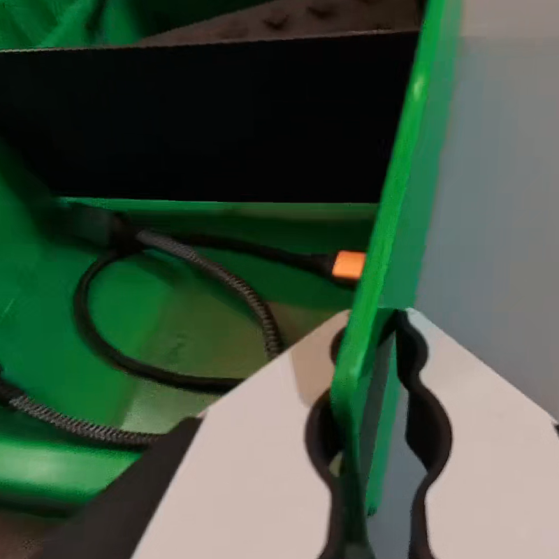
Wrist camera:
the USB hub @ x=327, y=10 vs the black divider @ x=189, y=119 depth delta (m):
0.05
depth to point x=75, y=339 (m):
0.26
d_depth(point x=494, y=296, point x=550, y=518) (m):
0.14
